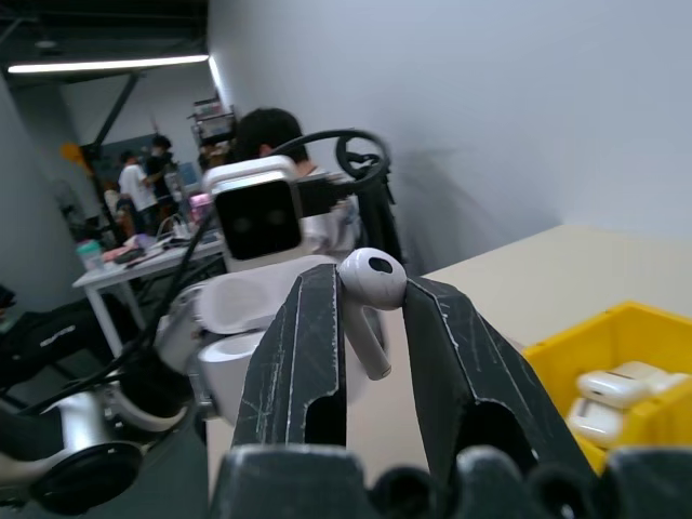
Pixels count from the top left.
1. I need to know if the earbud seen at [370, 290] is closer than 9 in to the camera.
Yes.
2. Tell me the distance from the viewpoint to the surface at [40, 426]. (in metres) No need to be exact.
0.30 m.
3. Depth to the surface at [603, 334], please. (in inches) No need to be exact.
15 in.
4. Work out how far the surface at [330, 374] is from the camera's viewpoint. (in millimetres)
61 mm.
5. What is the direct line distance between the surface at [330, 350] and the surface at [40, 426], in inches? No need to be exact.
13 in.
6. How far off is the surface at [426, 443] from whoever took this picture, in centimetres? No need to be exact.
8 cm.
